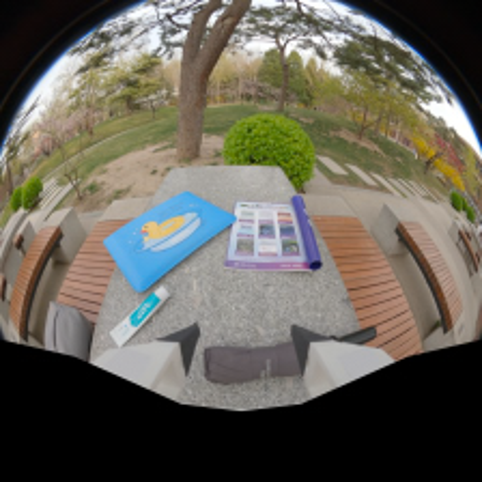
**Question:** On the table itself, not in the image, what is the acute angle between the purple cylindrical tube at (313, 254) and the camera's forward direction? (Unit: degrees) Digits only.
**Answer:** 2

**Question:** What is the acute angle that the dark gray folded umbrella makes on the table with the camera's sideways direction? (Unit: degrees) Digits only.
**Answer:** 4

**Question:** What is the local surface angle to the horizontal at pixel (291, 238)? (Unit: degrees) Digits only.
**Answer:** 3

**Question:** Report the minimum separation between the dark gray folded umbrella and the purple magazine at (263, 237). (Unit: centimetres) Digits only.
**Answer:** 19.0

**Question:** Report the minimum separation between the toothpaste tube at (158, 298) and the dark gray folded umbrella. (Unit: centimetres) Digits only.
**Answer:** 14.0

